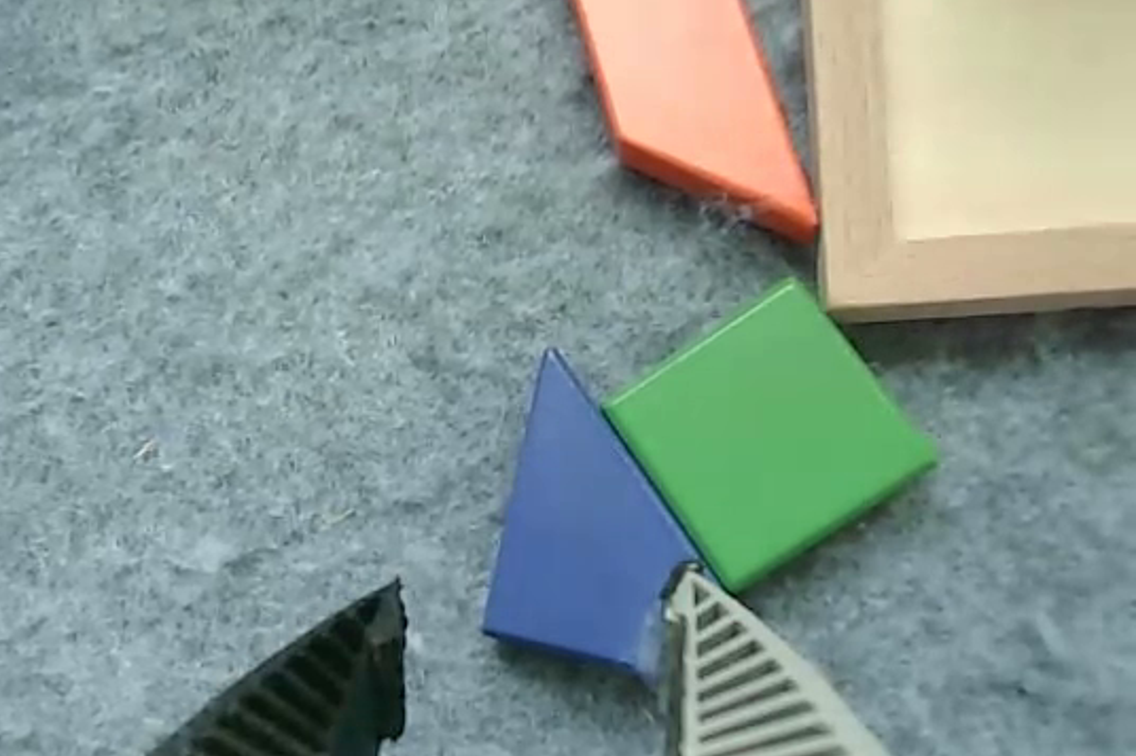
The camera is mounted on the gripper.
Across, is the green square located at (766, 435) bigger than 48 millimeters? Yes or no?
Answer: No
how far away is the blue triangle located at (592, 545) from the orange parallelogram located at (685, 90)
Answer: It comes to 74 millimeters.
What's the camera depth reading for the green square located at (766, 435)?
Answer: Depth: 141 millimeters.
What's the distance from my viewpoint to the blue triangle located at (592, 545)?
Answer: Estimated at 144 millimeters.
